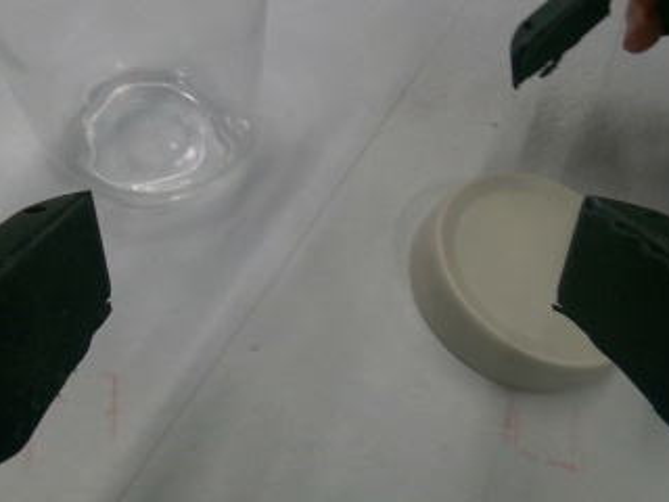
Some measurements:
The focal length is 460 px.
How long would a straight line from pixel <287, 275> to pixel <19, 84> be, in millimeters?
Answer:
144 millimeters
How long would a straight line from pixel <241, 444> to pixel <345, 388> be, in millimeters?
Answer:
37 millimeters
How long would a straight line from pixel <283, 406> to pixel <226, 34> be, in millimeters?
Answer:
186 millimeters
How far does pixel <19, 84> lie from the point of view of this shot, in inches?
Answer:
7.3 inches
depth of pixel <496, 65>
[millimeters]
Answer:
259 millimeters
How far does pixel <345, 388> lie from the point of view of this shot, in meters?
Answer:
0.150 meters
